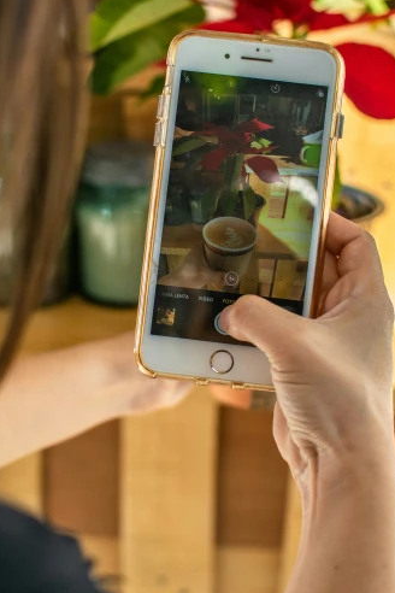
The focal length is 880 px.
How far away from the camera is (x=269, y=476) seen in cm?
78

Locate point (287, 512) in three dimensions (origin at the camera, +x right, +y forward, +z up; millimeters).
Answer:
(77, 768, -187)

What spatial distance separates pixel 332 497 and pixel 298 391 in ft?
0.19

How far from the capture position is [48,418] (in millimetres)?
661

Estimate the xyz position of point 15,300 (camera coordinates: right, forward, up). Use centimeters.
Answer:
(-8, 39, 0)

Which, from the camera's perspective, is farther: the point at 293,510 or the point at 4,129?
the point at 293,510

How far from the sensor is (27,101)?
33 centimetres

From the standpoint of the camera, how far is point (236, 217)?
56 cm

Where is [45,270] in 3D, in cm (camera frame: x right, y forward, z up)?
(-7, 39, 1)

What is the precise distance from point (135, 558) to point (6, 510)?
19.7 inches

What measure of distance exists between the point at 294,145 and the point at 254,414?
0.29m

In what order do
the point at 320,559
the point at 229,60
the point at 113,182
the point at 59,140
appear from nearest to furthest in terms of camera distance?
the point at 59,140 < the point at 320,559 < the point at 229,60 < the point at 113,182

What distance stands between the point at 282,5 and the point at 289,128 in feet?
0.34

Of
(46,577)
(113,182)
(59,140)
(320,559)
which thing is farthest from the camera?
(113,182)

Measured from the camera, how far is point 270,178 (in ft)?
1.82

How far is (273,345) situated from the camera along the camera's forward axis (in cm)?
49

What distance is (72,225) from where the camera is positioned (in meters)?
0.71

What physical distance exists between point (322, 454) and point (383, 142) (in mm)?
328

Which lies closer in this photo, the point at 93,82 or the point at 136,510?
the point at 93,82

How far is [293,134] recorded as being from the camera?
0.55 meters

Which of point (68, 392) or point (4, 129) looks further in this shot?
point (68, 392)

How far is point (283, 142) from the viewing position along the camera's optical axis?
553 millimetres
